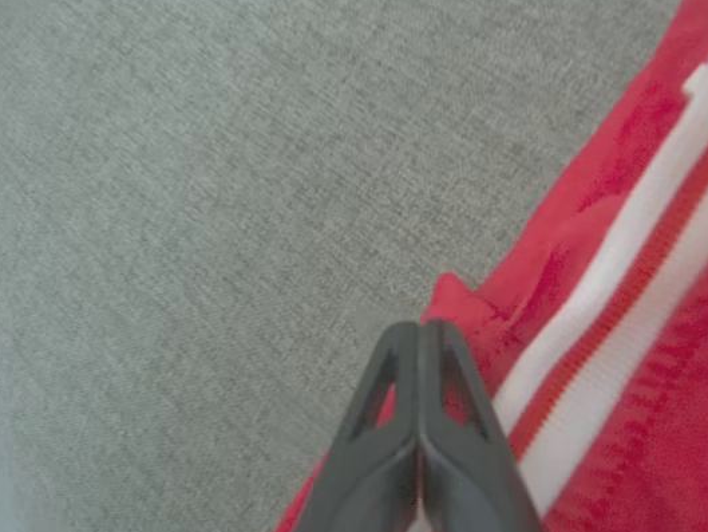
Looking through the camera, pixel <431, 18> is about 143 millimeters away.
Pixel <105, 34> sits 200 millimeters from the camera.
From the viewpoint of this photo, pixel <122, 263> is 172 millimeters away.
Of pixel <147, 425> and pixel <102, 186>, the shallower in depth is pixel <147, 425>.
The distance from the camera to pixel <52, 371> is 174 millimeters.
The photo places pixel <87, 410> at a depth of 165 millimeters.
